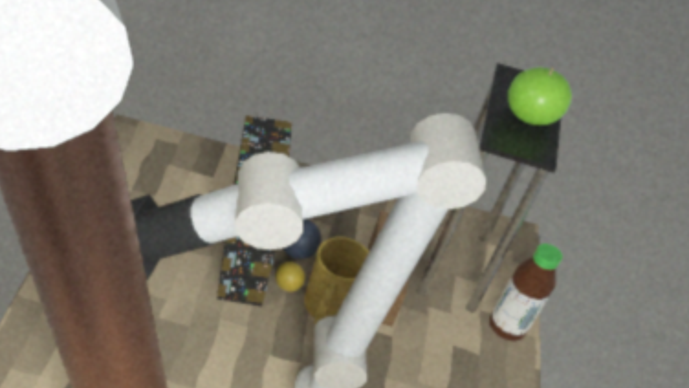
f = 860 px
**Question:** What's the range from the camera to point (327, 147)? I need it in inches. Digits only.
**Answer:** 108.4

**Question:** Estimate the camera's range to the bottle at (526, 293). I need it in inches. Digits only.
**Answer:** 44.5

**Question:** What's the range from the camera to the mug at (330, 286)? I need it in inches. Digits only.
**Answer:** 42.6

**Question:** I need to know if point (187, 275) is closer than 29 inches to the camera.
**Answer:** Nope.

**Question:** If I drew a straight line from the bottle at (526, 293) to the mug at (330, 286), how long would it be? I need it in inches. Digits only.
**Answer:** 9.6

